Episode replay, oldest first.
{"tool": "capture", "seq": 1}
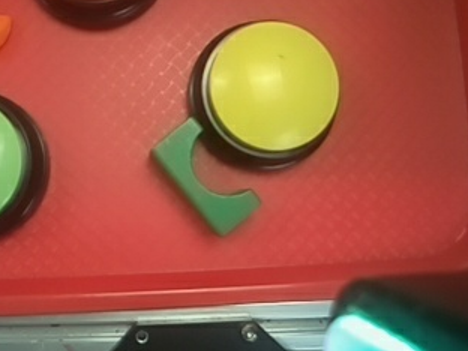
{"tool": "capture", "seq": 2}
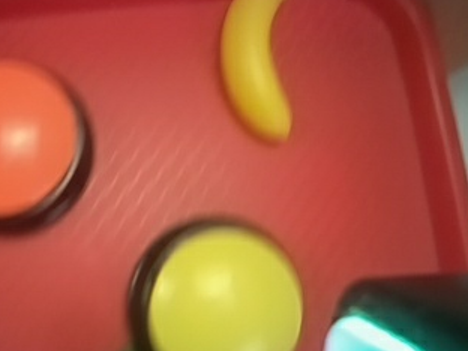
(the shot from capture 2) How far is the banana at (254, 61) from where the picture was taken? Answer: About 26.4cm
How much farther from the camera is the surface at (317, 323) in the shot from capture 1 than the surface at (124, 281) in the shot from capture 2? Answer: 5.5cm
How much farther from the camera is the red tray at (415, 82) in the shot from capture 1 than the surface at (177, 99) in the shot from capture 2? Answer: 5.4cm
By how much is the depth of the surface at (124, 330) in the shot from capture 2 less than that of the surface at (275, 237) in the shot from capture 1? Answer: 5.8cm
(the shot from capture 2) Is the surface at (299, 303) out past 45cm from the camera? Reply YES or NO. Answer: NO
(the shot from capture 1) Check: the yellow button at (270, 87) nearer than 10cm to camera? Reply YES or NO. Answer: NO
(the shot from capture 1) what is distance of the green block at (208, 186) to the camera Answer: About 29.6cm
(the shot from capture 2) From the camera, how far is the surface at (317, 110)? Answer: About 29.5cm
